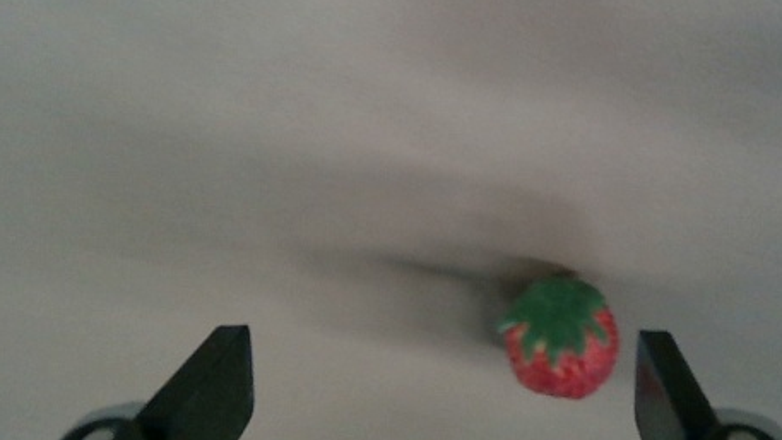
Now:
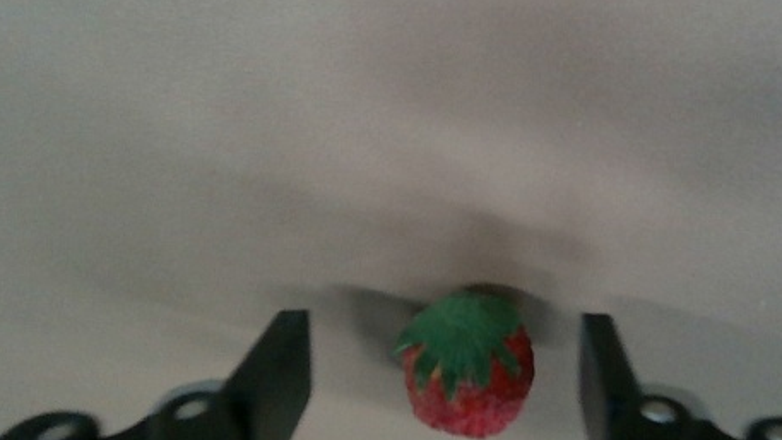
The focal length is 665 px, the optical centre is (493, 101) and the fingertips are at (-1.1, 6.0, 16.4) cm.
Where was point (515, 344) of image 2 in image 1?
[604, 320]
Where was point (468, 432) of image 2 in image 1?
[568, 394]
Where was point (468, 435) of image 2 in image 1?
[568, 397]
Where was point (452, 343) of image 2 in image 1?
[552, 321]
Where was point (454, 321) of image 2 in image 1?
[552, 302]
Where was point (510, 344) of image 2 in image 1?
[600, 320]
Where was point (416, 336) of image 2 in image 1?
[520, 316]
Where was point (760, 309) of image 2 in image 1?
out of view
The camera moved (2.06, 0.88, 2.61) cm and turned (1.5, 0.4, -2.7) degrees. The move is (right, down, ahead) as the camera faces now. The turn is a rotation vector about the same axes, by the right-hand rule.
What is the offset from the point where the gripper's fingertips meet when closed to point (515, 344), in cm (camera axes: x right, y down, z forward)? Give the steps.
Match in image 1: (604, 320)
Lens distortion: small
Corrected for the turn = (604, 320) rotated by (-1.5, -0.4, 2.7) degrees = (589, 344)
Shift in x = 589 - 515 = 74 px
Pixels from centre = 589 - 493 = 96 px
Depth = (focal length · move right - pixels from centre · move ahead) / shift = (665 · 2.06 - 96 · 2.61) / 74 = (1369.9 - 250.56) / 74 = 1119.34 / 74 = 15.1 cm
Right of the camera = (x - centre x) · depth / focal length = (515 - 493) · 15.1 / 665 = 0.5 cm
Down from the camera = (y - centre y) · depth / focal length = (344 - 101) · 15.1 / 665 = 5.5 cm
Offset = (right, down, depth) - fingertips = (0.5, 5.5, 15.1) - (-1.1, 6.0, 16.4) = (1.6, -0.5, -1.3) cm
Would the fingertips close on that exact spot? yes
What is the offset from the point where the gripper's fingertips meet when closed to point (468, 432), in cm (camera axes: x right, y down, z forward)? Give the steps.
Match in image 1: (568, 394)
Lens distortion: small
Corrected for the turn = (568, 394) rotated by (-1.5, -0.4, 2.7) degrees = (550, 418)
Shift in x = 550 - 468 = 82 px
Pixels from centre = 550 - 493 = 57 px
Depth = (focal length · move right - pixels from centre · move ahead) / shift = (665 · 2.06 - 57 · 2.61) / 82 = (1369.9 - 148.77) / 82 = 1221.13 / 82 = 14.9 cm
Right of the camera = (x - centre x) · depth / focal length = (468 - 493) · 14.9 / 665 = -0.6 cm
Down from the camera = (y - centre y) · depth / focal length = (432 - 101) · 14.9 / 665 = 7.4 cm
Offset = (right, down, depth) - fingertips = (-0.6, 7.4, 14.9) - (-1.1, 6.0, 16.4) = (0.5, 1.4, -1.5) cm
Would the fingertips close on that exact spot? maybe
